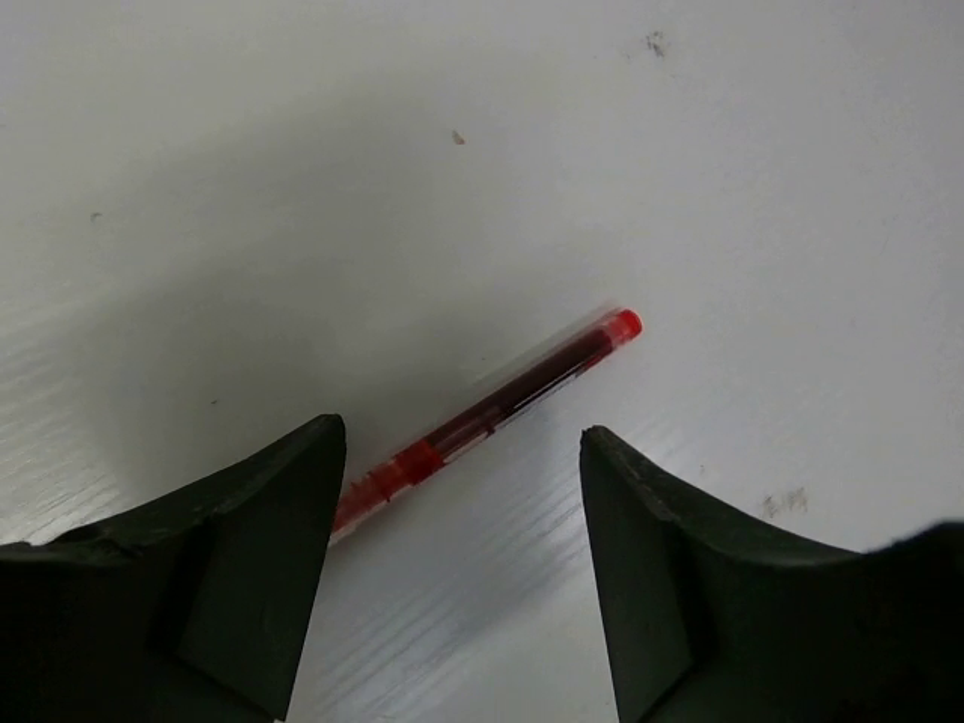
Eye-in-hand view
The lateral offset of the red pen from the gripper fingertips is 1.0 cm left.
